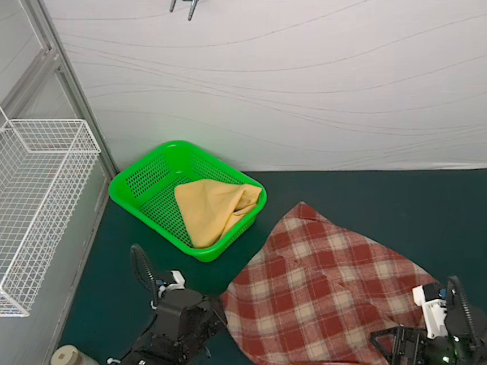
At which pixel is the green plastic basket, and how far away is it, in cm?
(148, 189), 117.6 cm
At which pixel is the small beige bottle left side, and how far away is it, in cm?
(71, 364), 76.4 cm
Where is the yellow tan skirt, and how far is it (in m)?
(212, 205), 1.075 m
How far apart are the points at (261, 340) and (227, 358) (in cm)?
8.2
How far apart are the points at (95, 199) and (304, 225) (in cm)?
61.5
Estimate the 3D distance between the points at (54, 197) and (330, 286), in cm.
59.7
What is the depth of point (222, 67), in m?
1.005
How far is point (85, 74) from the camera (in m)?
1.017
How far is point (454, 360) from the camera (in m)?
0.631
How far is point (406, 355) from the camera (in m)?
0.666
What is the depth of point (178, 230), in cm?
109.9
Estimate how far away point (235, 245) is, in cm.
106.4
